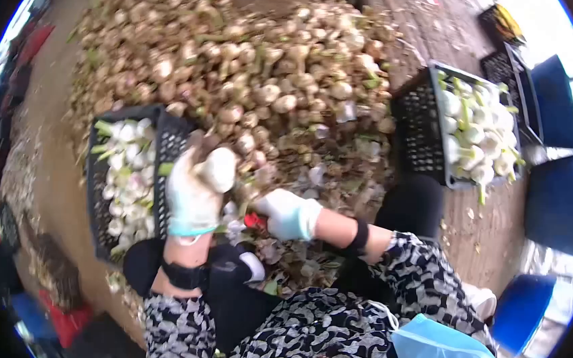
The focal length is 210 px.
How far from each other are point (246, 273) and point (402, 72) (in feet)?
2.611

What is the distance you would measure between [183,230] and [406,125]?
1.961ft

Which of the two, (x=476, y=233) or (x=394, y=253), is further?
(x=476, y=233)

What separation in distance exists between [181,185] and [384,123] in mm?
551

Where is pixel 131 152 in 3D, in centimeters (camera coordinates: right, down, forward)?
(-42.0, -6.6, 44.4)

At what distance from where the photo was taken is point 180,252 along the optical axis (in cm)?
22.7

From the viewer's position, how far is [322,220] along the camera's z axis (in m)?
0.277

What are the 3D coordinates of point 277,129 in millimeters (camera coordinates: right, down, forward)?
(-28, -148, 611)

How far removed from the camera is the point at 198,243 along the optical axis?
0.805 feet

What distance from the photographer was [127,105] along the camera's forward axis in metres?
0.414

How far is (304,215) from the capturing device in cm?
27.4

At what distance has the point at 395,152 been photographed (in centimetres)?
60.1

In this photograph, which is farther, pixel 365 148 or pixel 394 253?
pixel 365 148

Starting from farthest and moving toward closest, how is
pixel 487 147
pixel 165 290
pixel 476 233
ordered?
pixel 476 233
pixel 487 147
pixel 165 290

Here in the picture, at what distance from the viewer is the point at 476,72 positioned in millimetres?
537

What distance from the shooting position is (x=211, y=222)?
25.3cm

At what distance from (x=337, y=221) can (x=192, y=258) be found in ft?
0.671

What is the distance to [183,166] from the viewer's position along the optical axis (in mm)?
244

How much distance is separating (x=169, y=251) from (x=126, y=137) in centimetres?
41.3

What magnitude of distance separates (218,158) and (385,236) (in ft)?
0.876

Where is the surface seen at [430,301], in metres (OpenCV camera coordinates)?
(0.178, 0.156, 0.178)

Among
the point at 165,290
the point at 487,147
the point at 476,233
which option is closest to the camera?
the point at 165,290
